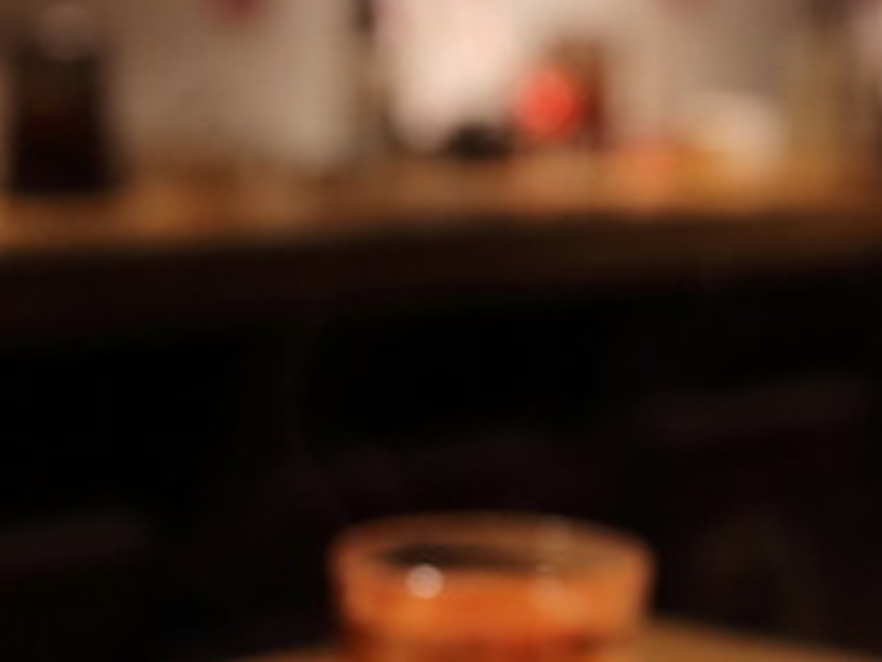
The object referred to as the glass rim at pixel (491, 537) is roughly 7.9 cm long.
